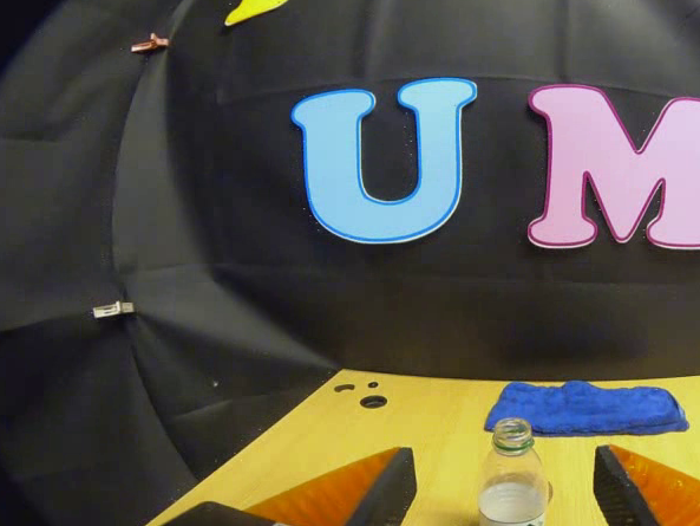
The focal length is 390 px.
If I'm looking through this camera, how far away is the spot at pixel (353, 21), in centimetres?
The depth is 61.8 cm.
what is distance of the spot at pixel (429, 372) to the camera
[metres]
0.723 m or so.
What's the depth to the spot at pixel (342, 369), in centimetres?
It's 81.7 cm away.
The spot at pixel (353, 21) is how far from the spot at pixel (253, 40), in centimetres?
It comes to 25.9 cm.
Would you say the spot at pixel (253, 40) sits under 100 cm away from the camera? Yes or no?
Yes
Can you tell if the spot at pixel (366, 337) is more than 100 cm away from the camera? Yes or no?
No
